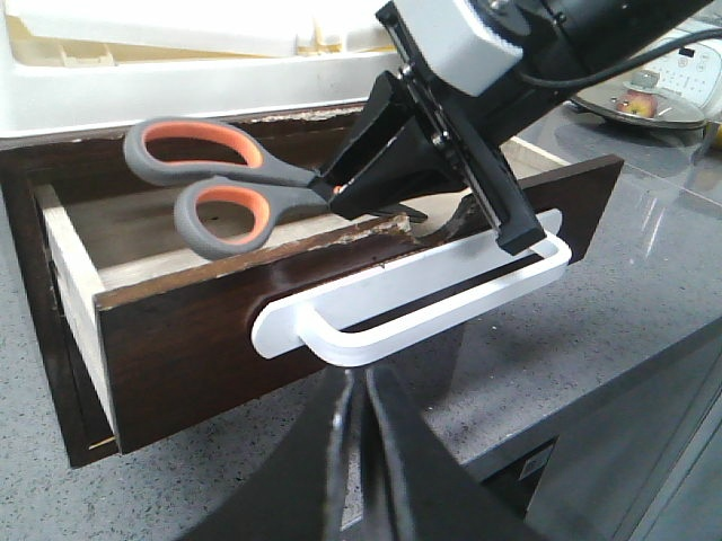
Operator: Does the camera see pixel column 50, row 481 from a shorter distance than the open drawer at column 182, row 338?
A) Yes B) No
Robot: B
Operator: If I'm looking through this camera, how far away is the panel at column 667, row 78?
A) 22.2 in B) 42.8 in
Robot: B
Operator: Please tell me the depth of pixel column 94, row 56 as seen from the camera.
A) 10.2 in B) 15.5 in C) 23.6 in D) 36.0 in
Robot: A
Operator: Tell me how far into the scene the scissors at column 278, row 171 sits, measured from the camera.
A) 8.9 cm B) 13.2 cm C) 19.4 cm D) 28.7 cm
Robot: D
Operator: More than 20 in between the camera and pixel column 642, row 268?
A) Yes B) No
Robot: A
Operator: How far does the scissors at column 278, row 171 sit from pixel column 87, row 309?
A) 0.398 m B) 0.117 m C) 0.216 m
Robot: B
